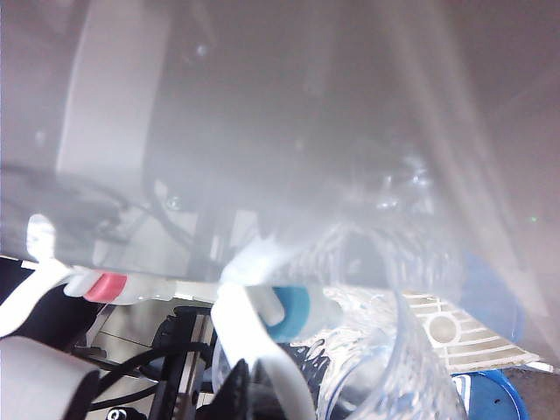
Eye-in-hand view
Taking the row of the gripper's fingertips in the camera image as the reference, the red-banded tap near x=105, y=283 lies above it.
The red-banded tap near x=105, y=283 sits 11.6 cm from the gripper's fingertips.
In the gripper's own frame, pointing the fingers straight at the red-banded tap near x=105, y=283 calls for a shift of 7.6 cm to the left and 4.5 cm down.
